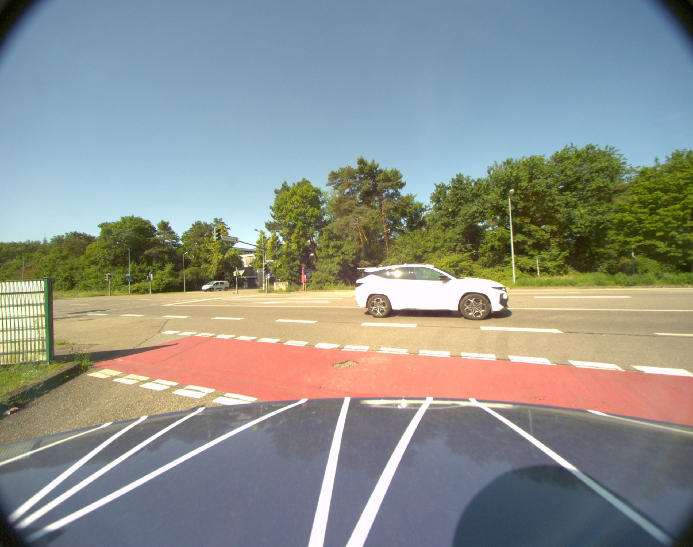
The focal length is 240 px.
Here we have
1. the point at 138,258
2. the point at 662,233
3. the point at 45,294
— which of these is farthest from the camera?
the point at 138,258

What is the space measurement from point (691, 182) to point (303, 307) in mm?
27609

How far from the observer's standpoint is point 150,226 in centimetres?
5033

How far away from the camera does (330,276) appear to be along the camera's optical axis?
31.3 meters

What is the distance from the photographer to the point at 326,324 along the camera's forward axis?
7.63 metres

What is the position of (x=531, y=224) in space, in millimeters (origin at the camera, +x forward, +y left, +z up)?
(26805, -20195, 5704)

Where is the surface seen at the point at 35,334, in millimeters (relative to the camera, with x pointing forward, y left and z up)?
(4165, 5345, -999)

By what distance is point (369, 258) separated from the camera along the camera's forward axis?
3563cm

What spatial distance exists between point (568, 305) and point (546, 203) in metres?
22.9

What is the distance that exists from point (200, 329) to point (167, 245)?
57.5 meters

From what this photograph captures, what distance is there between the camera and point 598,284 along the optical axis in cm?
1611

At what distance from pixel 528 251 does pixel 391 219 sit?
749 inches

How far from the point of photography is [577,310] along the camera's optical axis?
24.0ft

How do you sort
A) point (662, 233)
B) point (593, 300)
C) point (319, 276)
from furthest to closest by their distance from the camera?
point (319, 276)
point (662, 233)
point (593, 300)

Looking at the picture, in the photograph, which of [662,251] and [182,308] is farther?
[662,251]

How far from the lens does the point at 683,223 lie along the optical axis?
16.5m

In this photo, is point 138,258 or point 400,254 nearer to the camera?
point 400,254

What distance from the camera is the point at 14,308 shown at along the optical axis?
13.5 ft

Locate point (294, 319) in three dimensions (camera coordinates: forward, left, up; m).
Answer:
(8.69, 1.90, -1.54)

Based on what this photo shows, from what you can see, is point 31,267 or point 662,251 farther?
point 31,267

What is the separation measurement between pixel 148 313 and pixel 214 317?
201 inches

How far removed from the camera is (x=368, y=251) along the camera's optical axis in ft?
111

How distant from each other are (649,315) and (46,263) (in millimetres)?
87834
